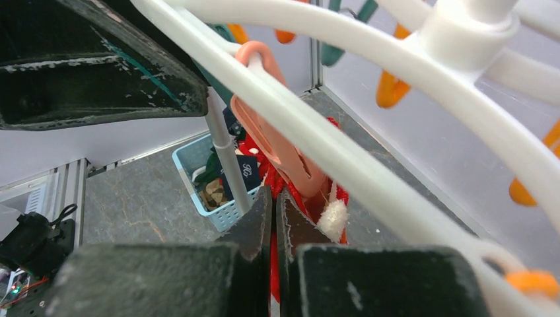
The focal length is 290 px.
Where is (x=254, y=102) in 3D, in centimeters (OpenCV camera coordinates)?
(-0.8, -1.9, 9.4)

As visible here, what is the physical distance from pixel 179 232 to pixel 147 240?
0.222 feet

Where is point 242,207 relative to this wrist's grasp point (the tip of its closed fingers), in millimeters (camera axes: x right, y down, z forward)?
(-60, 65, 338)

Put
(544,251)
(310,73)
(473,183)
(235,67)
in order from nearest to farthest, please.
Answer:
(235,67) < (544,251) < (473,183) < (310,73)

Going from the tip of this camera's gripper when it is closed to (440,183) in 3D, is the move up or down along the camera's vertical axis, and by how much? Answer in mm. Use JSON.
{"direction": "down", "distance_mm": 32}

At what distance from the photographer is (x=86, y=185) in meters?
0.71

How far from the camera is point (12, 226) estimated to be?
46.6 centimetres

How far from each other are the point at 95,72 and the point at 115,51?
1.3 cm

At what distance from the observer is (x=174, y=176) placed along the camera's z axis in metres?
0.70

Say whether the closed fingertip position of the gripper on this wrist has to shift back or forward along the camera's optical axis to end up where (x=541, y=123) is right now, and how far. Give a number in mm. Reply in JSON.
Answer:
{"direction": "forward", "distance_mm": 236}

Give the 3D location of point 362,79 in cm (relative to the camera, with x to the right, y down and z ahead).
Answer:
(21.3, -20.4, 72.6)

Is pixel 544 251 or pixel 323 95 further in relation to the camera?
pixel 323 95

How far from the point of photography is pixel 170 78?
109 mm

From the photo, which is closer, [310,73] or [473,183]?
[473,183]

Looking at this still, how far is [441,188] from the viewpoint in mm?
583

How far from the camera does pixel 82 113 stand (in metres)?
0.12

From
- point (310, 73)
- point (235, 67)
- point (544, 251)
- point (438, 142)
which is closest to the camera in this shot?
point (235, 67)

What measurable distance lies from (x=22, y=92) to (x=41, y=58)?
17 millimetres

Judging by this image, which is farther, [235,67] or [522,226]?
[522,226]

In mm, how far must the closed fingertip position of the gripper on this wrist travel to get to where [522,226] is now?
512

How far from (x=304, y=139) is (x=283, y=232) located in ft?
0.10

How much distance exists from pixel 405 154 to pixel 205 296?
692 millimetres

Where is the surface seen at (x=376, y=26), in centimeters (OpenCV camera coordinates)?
(20.9, -28.5, 60.8)

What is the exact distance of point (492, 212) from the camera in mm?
499

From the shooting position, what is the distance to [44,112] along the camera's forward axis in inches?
4.61

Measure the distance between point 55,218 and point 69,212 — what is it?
0.124 feet

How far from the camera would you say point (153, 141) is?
0.85m
